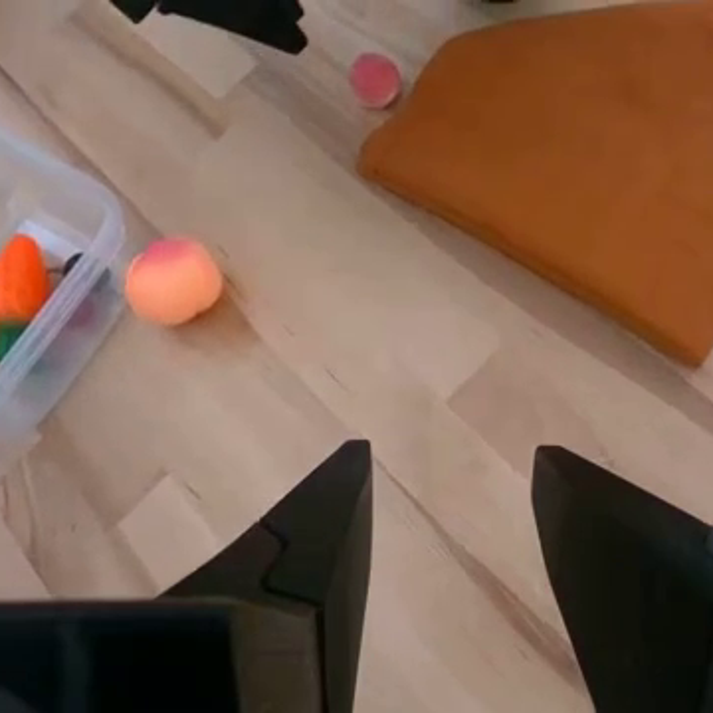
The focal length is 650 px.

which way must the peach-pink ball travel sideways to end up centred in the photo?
right
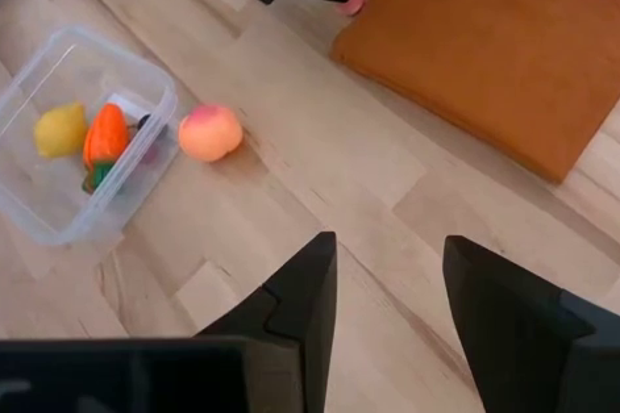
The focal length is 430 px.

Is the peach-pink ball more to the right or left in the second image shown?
left
